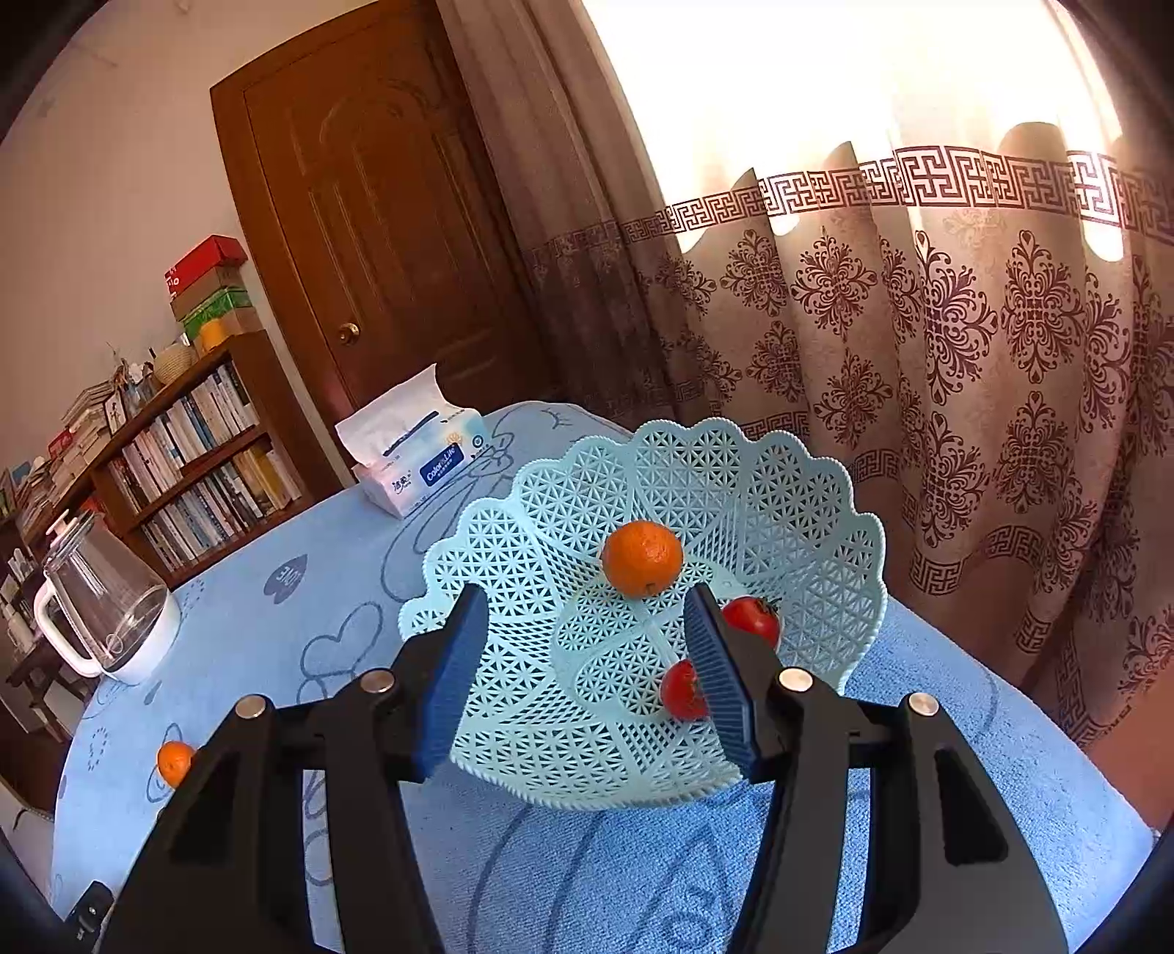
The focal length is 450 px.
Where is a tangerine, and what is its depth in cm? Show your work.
Position in the image: (642, 558)
Edges: (613, 586), (670, 530)
Span in pixels = sqrt((670 - 613)^2 + (586 - 530)^2) = 80 px
Real span ≈ 4.0 cm
Distance from the camera = focal length * real span / span in pixels = 450 * 4.0 / 80 = 22.5 cm
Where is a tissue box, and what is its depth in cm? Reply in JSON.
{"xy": [438, 448], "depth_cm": 41.9}
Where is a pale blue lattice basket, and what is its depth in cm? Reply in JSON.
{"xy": [569, 723], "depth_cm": 17.7}
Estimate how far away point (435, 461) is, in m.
0.42
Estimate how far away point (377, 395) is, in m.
1.31
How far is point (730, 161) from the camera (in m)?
0.55
